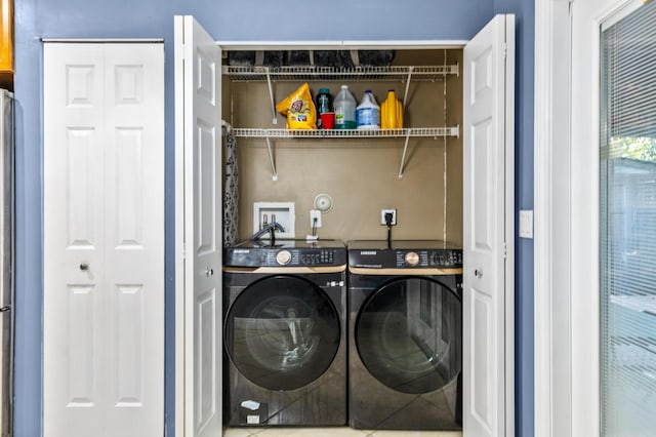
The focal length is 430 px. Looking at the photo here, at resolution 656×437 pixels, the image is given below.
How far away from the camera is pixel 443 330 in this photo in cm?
219

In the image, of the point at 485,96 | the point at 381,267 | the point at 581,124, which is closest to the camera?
the point at 581,124

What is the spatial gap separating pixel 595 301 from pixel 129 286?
6.24 feet

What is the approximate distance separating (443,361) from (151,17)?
2.22 metres

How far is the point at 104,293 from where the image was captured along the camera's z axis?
198cm

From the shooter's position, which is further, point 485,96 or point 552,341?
point 485,96

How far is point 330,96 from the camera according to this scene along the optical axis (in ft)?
8.98

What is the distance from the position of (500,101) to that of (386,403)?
62.7 inches

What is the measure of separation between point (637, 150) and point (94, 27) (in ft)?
7.48

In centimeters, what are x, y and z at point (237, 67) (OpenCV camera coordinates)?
(-53, -89, 253)

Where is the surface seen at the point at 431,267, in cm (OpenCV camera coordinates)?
(53, 25, 221)

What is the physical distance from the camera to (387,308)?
2211 mm

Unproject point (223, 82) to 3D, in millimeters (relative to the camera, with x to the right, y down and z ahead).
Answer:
(-650, -848, 2684)

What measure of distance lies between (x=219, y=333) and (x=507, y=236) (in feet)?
4.68

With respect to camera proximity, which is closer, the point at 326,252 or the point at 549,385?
the point at 549,385

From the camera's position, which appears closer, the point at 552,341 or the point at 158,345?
the point at 552,341

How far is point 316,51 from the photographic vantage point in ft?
8.05

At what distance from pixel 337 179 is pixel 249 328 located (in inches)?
45.4

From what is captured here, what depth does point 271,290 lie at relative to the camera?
222 cm

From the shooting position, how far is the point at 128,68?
1.98 metres

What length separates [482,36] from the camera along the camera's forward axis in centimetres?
188

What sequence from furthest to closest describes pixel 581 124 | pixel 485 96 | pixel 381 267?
pixel 381 267
pixel 485 96
pixel 581 124

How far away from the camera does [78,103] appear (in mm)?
1984
